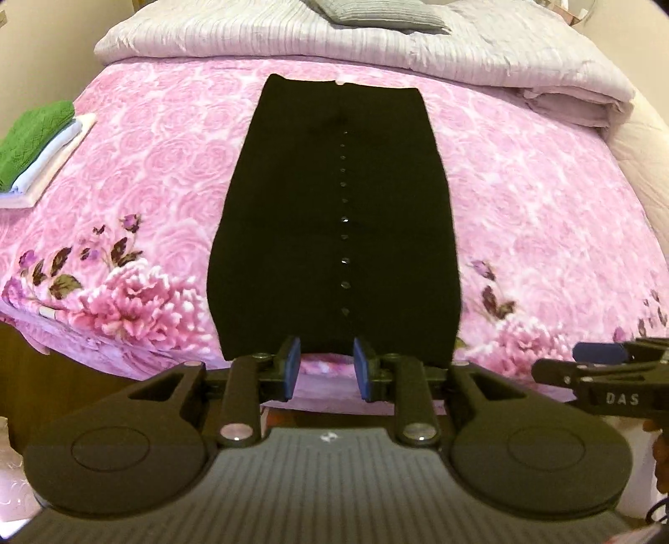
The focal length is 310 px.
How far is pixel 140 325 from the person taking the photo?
0.398m

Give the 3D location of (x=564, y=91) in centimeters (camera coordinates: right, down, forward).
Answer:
(80.5, -59.4, 69.2)

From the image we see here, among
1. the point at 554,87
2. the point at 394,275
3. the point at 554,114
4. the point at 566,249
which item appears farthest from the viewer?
the point at 554,114

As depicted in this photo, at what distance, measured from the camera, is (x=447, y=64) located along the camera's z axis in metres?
0.737

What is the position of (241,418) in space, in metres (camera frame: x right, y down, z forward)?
(-0.020, 0.036, 0.065)

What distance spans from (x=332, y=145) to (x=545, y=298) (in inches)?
19.87

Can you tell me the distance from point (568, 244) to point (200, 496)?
0.745 m

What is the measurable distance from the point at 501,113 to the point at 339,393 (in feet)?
2.890

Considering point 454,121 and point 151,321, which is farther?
point 454,121

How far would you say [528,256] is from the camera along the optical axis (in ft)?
1.660

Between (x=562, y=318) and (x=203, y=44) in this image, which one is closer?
(x=562, y=318)

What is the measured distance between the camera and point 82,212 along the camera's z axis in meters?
0.477

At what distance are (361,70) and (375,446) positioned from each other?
0.943 metres

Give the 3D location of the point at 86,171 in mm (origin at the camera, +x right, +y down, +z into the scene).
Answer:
(-558, -220, 533)

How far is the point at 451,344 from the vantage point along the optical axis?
1.338 ft

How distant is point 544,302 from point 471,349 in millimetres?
188

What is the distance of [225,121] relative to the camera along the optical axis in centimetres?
63.5

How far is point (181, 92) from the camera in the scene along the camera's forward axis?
69.4 cm

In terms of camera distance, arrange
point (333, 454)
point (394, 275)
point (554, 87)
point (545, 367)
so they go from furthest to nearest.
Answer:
point (554, 87) → point (394, 275) → point (545, 367) → point (333, 454)

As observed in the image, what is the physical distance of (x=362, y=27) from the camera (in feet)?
2.381

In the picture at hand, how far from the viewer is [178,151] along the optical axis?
580mm

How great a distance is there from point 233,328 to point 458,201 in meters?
0.465

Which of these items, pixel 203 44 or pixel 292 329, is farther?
pixel 203 44
